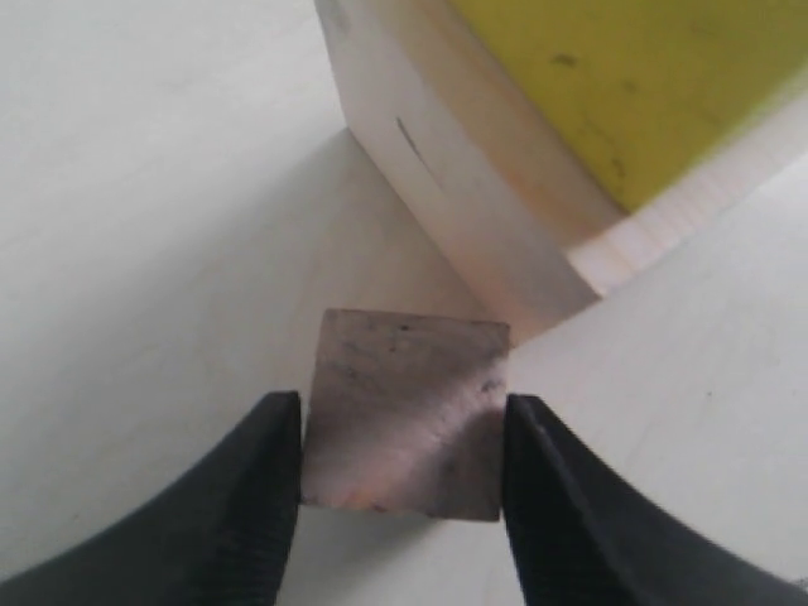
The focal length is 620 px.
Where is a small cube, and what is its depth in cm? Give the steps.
Pixel: (405, 428)
Edges: (399, 511), (417, 316)
Size in pixels = √((417 − 399)² + (511 − 316)²) = 196 px
Physical size ≈ 3.8 cm
Depth = focal length × physical size ÷ size in pixels = 620 × 3.8 ÷ 196 = 12.0 cm
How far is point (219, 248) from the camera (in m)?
0.172
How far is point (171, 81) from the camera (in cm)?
18.3
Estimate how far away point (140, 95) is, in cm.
18.3
